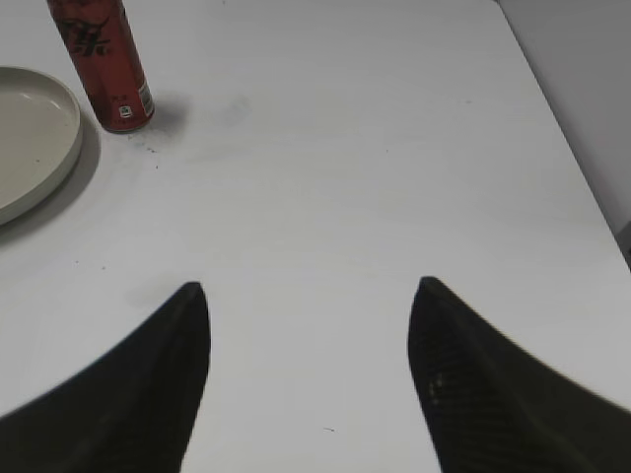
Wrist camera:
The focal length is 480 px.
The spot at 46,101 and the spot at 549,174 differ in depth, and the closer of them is the spot at 549,174.
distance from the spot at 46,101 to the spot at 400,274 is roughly 0.376 m
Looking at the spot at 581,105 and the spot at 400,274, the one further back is the spot at 581,105.
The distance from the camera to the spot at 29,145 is 0.445 m.
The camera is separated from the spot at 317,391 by 0.314 m.
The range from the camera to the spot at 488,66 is 0.504 m.
